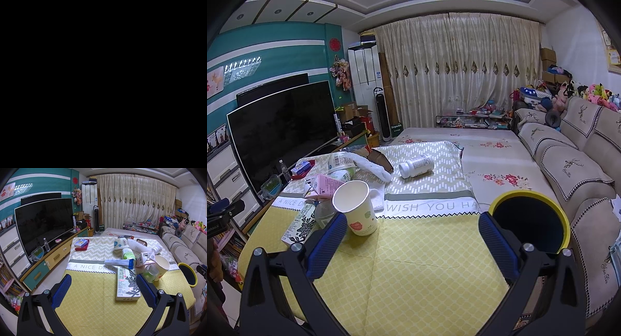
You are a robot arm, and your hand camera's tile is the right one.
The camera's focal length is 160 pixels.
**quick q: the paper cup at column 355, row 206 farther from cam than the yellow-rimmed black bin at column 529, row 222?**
No

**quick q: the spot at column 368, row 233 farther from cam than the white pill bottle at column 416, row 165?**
No

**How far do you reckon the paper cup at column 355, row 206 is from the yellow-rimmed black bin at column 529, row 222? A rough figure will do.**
48 centimeters

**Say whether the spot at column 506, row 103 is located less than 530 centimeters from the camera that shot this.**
Yes

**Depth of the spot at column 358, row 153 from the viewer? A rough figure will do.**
47 centimeters

